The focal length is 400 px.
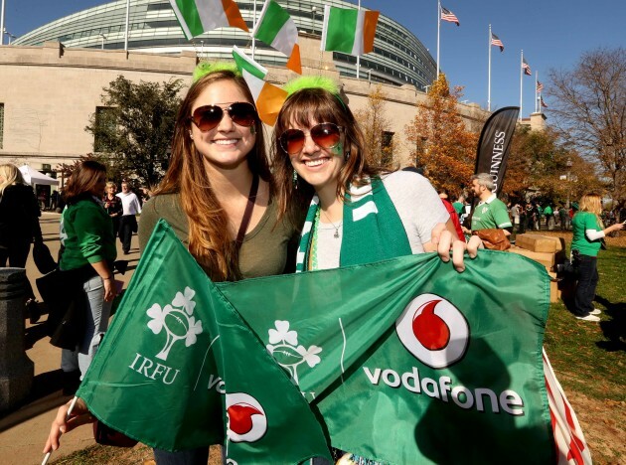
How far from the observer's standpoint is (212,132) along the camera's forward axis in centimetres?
205

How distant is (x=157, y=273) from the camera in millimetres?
1648

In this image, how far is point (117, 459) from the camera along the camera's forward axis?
9.66 ft

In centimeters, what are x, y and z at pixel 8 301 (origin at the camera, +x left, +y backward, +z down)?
(279, -369, 63)

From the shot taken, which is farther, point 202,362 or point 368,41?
point 368,41

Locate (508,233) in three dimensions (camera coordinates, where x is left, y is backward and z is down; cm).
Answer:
(-325, -671, 2)

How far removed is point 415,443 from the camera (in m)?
1.70

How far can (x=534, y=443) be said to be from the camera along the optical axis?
4.99 feet

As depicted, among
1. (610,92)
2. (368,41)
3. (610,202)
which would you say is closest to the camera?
(368,41)

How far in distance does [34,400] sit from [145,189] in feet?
74.6

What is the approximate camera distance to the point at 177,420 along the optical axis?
5.56 ft

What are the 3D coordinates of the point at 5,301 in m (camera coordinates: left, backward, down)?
(2.81, -3.67, 0.63)

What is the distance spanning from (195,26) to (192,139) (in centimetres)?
123

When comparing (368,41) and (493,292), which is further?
(368,41)

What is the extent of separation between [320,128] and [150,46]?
205 ft

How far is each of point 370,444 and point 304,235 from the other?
992 mm

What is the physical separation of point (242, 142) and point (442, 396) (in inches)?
60.3

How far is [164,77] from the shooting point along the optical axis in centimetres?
3331

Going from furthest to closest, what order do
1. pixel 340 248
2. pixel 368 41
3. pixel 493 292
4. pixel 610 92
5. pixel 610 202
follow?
pixel 610 202
pixel 610 92
pixel 368 41
pixel 340 248
pixel 493 292

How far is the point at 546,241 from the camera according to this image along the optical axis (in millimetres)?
8695

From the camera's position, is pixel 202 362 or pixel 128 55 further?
pixel 128 55

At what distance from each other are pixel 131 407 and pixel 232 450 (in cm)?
45

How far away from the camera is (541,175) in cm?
3744
